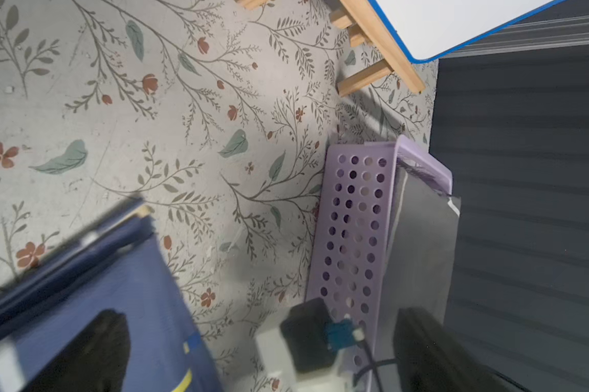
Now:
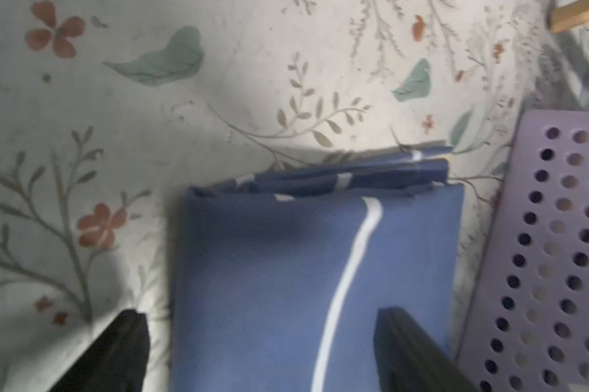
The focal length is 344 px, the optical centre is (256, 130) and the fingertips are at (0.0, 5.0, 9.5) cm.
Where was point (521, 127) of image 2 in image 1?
[327, 158]
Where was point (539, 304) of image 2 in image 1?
[341, 272]
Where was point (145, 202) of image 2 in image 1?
[55, 238]
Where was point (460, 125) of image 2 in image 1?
[276, 165]
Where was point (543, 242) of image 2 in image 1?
[341, 230]
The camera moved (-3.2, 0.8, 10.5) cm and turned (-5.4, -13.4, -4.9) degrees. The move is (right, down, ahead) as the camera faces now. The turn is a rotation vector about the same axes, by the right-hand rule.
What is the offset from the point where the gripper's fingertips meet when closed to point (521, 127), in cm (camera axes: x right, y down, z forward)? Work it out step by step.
Match in image 1: (327, 158)
Lens distortion: small
With the camera's turn undone = (327, 158) rotated by (5.4, 13.4, 4.9) degrees = (415, 136)
Disparity in x = 415 - 521 = -106 px
Pixels from centre = 415 - 256 = 159 px
Depth = (focal length * move right - pixels from centre * move ahead) / disparity = (344 * (-3.2) - 159 * 10.5) / (-106) = (-1100.8 - 1669.5) / (-106) = -2770.3 / (-106) = 26.1 cm
Right of the camera = (x - centre x) * depth / focal length = (521 - 256) * 26.1 / 344 = 20.1 cm
Down from the camera = (y - centre y) * depth / focal length = (127 - 130) * 26.1 / 344 = -0.2 cm
From the fingertips = (right, down, depth) - fingertips = (20.1, -0.2, 26.1) - (0.0, 5.0, 9.5) = (20.1, -5.2, 16.6) cm
Would closing now pinch that exact spot? no
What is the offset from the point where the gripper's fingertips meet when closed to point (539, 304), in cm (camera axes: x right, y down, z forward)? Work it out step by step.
Match in image 1: (341, 272)
Lens distortion: small
With the camera's turn undone = (341, 272) rotated by (5.4, 13.4, 4.9) degrees = (416, 256)
Disparity in x = 416 - 539 = -123 px
Pixels from centre = 416 - 256 = 160 px
Depth = (focal length * move right - pixels from centre * move ahead) / disparity = (344 * (-3.2) - 160 * 10.5) / (-123) = (-1100.8 - 1680) / (-123) = -2780.8 / (-123) = 22.6 cm
Right of the camera ~ 18.7 cm
Down from the camera ~ 10.8 cm
From the fingertips = (right, down, depth) - fingertips = (18.7, 10.8, 22.6) - (0.0, 5.0, 9.5) = (18.7, 5.8, 13.1) cm
Would closing now pinch that exact spot? no
